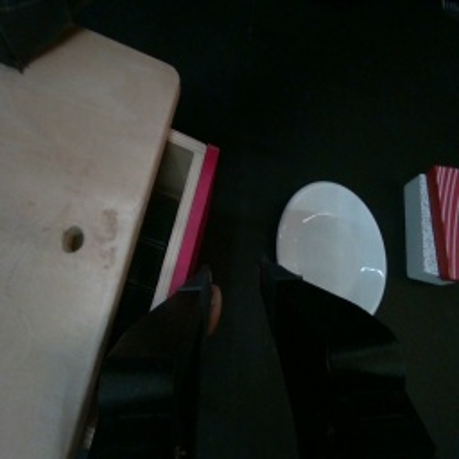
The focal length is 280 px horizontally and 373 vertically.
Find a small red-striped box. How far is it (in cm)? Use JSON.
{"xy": [443, 181], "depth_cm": 24.6}
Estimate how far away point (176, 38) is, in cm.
27.5
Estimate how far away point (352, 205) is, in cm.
25.5
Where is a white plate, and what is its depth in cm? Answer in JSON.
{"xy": [327, 237], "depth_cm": 25.1}
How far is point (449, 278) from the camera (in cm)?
23.0
